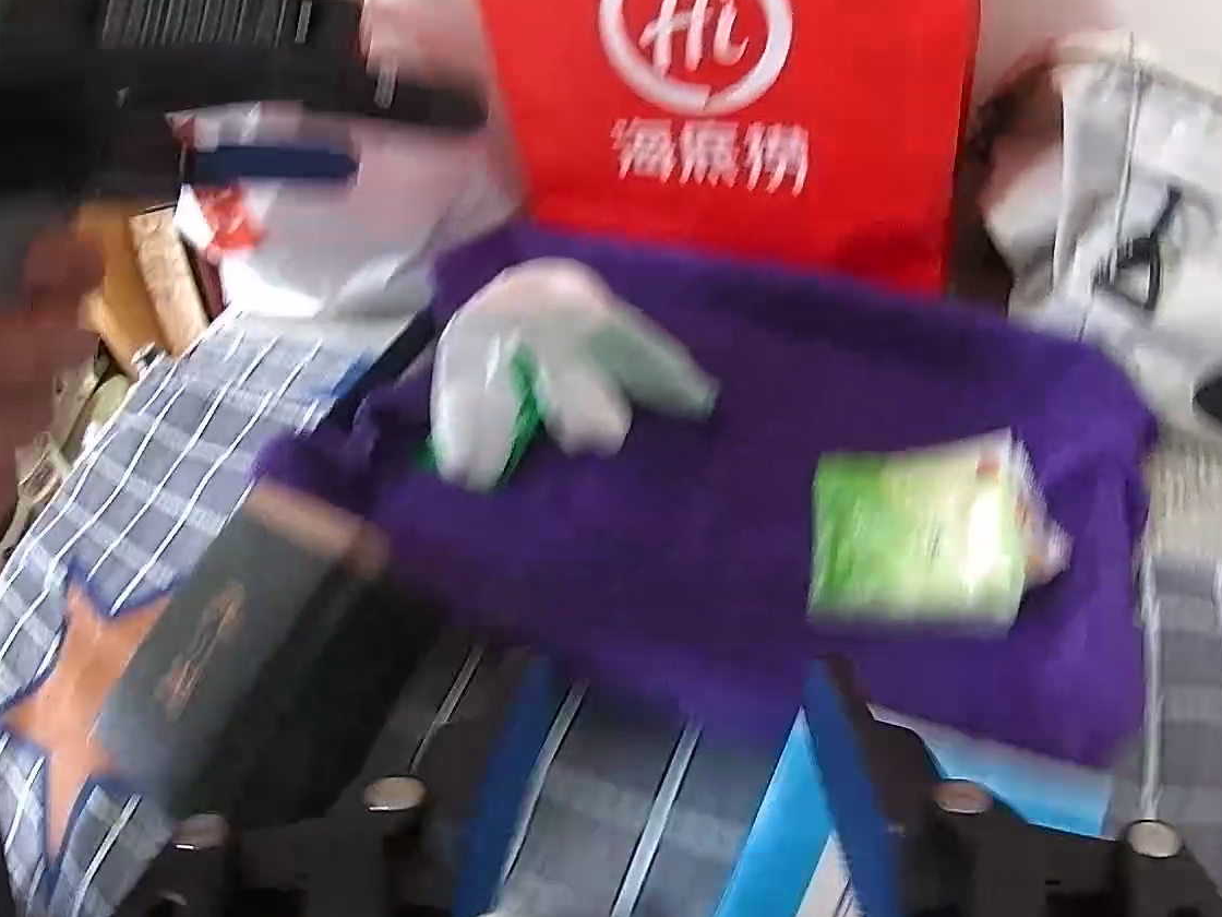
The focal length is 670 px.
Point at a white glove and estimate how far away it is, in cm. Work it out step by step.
Pixel: (540, 344)
Edge pixels: (430, 400), (661, 331)
Span in pixels = sqrt((661 - 430)**2 + (400 - 331)**2) = 241 px
Physical span ~ 9.9 cm
Distance = focal length * physical span / span in pixels = 670 * 9.9 / 241 = 27.5 cm
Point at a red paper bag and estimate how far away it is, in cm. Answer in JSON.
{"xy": [728, 23], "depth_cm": 22.5}
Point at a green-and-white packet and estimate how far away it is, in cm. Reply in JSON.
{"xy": [910, 536], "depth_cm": 21.7}
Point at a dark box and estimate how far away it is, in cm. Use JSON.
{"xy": [225, 628], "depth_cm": 18.5}
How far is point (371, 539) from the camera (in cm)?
20.7
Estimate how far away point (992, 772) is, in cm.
14.5
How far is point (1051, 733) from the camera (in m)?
0.177
